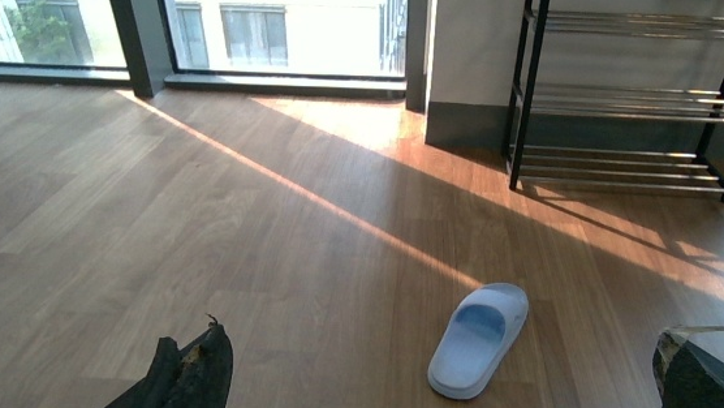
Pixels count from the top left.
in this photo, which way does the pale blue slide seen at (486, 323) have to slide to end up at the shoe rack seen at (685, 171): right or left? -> Right
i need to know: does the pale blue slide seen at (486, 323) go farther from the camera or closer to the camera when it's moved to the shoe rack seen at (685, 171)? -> Farther
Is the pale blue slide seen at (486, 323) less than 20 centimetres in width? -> Yes
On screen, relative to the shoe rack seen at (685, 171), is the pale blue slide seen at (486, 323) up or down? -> Down
